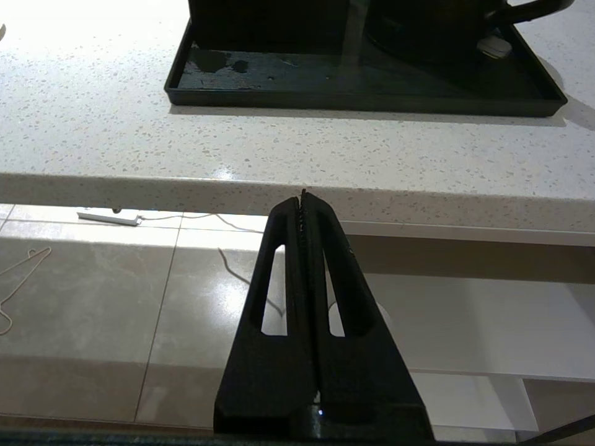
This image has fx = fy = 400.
What's the depth to the spot at (42, 83)? I need it in centimetres. Reply in plain English.
=> About 32.8 centimetres from the camera.
Report the depth value at the spot at (88, 199). I need it in centimetres. Reply in plain English.
=> I'd estimate 29.0 centimetres.
Which is nearer in depth, the spot at (227, 148) or the spot at (498, 360)? Reply in plain English.
=> The nearer one is the spot at (227, 148).
Give an estimate of the distance between the spot at (88, 199) and the spot at (253, 199). I need it in centimetres. Reply in plain English.
=> 12.6 centimetres
Please tell me whether the spot at (572, 350) or the spot at (253, 199) is farther from the camera. Reply in plain English.
=> The spot at (572, 350) is farther.
If I'm looking through this camera, how far away is the spot at (64, 189)? I need it in centimetres. Reply in plain English.
=> 27.8 centimetres, roughly.
